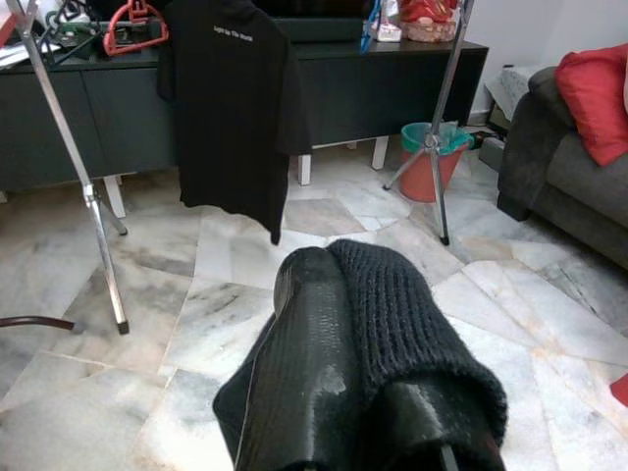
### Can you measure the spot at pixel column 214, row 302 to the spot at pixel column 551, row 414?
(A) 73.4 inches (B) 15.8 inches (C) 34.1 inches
(C)

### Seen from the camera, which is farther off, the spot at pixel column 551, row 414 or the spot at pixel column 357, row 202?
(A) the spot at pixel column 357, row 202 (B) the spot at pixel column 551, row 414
(A)

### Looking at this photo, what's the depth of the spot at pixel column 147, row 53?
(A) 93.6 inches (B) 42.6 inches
(B)

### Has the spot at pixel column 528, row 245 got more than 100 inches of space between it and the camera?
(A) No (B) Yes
(A)

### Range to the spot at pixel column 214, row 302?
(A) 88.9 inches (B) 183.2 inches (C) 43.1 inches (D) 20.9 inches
(C)

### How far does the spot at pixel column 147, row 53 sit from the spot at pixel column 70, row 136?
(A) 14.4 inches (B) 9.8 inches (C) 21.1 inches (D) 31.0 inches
(A)

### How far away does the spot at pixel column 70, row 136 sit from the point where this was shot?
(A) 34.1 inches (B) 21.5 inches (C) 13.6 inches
(A)

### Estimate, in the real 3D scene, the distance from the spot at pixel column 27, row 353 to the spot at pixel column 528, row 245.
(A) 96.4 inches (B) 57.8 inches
(B)

